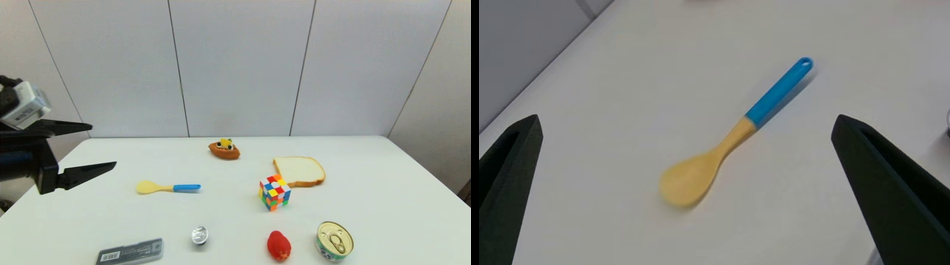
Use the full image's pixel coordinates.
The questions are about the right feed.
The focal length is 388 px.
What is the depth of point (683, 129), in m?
0.385
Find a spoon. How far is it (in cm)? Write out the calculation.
Location: (732, 134)
Edge pixels: (664, 201), (812, 79)
Size in pixels = √((812 - 664)² + (201 - 79)²) = 192 px
Real size ≈ 17.7 cm
Distance from the camera = focal length · real size / size in pixels = 388 · 17.7 / 192 = 35.8 cm
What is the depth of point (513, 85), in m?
0.476
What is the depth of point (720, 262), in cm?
32.1
